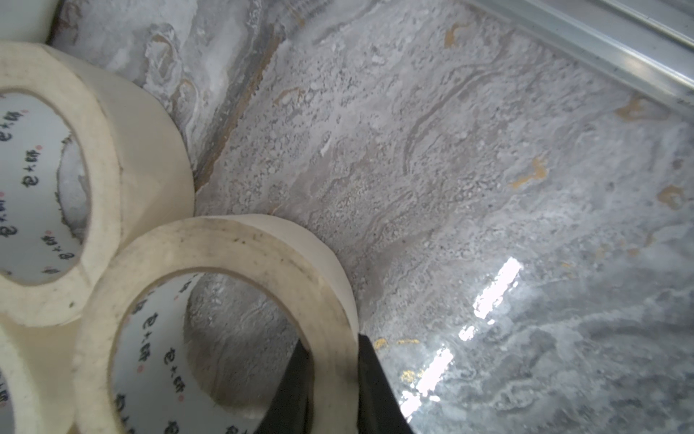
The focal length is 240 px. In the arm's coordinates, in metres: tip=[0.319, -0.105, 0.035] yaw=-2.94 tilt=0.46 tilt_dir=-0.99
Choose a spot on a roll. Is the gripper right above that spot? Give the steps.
Roll: pixel (138, 392)
Where the gripper would land: (337, 351)
Error right in the image ≈ -0.080 m
Error up in the image ≈ -0.019 m
Image right, in the arm's axes = (cos(yaw), sin(yaw)) = (cos(-2.94), sin(-2.94)) = (-0.980, -0.200)
Image up, in the arm's axes = (-sin(yaw), cos(yaw)) = (0.200, -0.980)
Move = error right × image right + error up × image up = -0.080 × (-0.980, -0.200) + (-0.019) × (0.200, -0.980) = (0.075, 0.035) m
New position = tip + move = (0.319, -0.105) + (0.075, 0.035) = (0.394, -0.070) m
Length of the move = √(0.075² + 0.035²) = 0.083 m
Lined up (within 0.02 m)? 0.083 ≥ 0.02, so no
